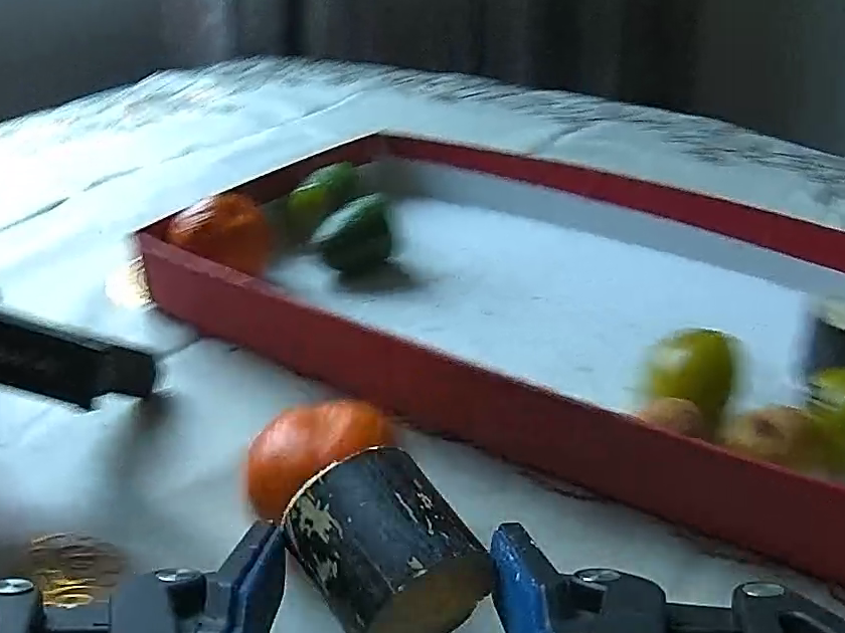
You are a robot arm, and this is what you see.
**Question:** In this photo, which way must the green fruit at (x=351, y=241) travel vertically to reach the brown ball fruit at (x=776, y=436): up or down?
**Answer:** down

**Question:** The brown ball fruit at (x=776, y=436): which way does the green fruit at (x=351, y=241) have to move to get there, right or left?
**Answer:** right

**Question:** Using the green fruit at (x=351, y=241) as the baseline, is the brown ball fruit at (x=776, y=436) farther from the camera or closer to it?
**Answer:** closer

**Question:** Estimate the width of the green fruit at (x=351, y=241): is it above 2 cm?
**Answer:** yes

